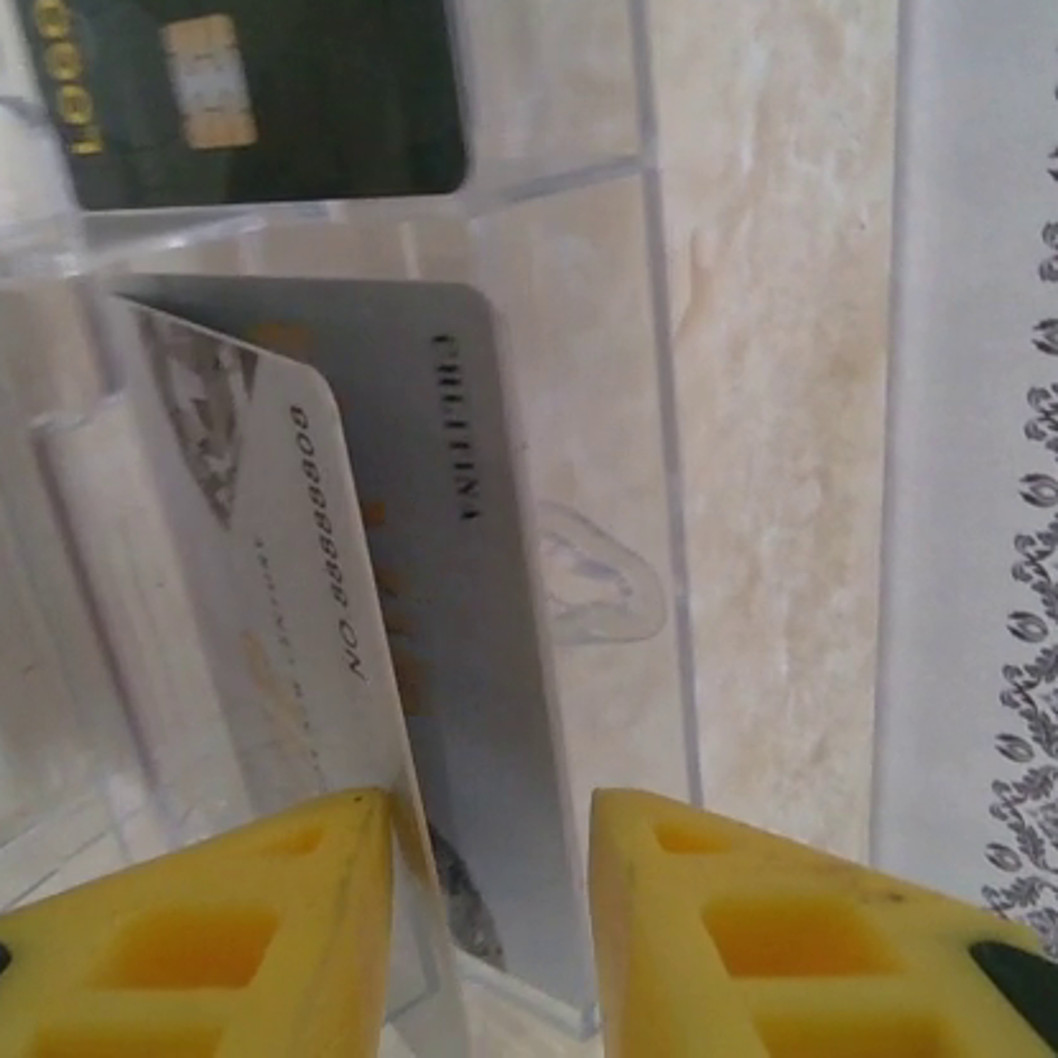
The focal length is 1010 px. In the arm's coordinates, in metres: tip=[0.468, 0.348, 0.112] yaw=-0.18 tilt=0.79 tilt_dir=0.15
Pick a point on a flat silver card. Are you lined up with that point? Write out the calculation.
Flat silver card: pixel (483, 600)
Going straight down, the gripper lands at: (327, 737)
Error right in the picture ≈ 0.004 m
Error up in the picture ≈ 0.020 m
Picture right, in the arm's axes = (cos(yaw), sin(yaw)) = (cos(-0.18), sin(-0.18)) = (0.984, -0.179)
Picture up, in the arm's axes = (-sin(yaw), cos(yaw)) = (0.179, 0.984)
Move = error right * picture right + error up * picture up = 0.004 * (0.984, -0.179) + 0.020 * (0.179, 0.984) = (0.008, 0.019) m
Goal = tip + move = (0.468, 0.348) + (0.008, 0.019) = (0.476, 0.367) m
Distance to move = sqrt(0.008^2 + 0.019^2) = 0.021 m
Lined up (within 0.02 m)? 0.021 >= 0.02, so no
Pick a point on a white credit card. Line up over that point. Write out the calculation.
White credit card: pixel (271, 574)
Going straight down, the gripper lands at: (327, 737)
Error right in the picture ≈ -0.005 m
Error up in the picture ≈ 0.019 m
Picture right, in the arm's axes = (cos(yaw), sin(yaw)) = (cos(-0.18), sin(-0.18)) = (0.984, -0.179)
Picture up, in the arm's axes = (-sin(yaw), cos(yaw)) = (0.179, 0.984)
Move = error right * picture right + error up * picture up = -0.005 * (0.984, -0.179) + 0.019 * (0.179, 0.984) = (-0.002, 0.020) m
Goal = tip + move = (0.468, 0.348) + (-0.002, 0.020) = (0.466, 0.368) m
Distance to move = sqrt((-0.002)^2 + 0.020^2) = 0.02010 m
Lined up before moving (within 0.02 m)? 0.02010 >= 0.02, so no
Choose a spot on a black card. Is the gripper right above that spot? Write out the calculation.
Black card: pixel (258, 14)
Going straight down, the gripper lands at: (327, 737)
Error right in the picture ≈ -0.012 m
Error up in the picture ≈ 0.072 m
Picture right, in the arm's axes = (cos(yaw), sin(yaw)) = (cos(-0.18), sin(-0.18)) = (0.984, -0.179)
Picture up, in the arm's axes = (-sin(yaw), cos(yaw)) = (0.179, 0.984)
Move = error right * picture right + error up * picture up = -0.012 * (0.984, -0.179) + 0.072 * (0.179, 0.984) = (0.001, 0.073) m
Goal = tip + move = (0.468, 0.348) + (0.001, 0.073) = (0.469, 0.421) m
Distance to move = sqrt(0.001^2 + 0.073^2) = 0.073 m
Lined up (within 0.02 m)? 0.073 >= 0.02, so no
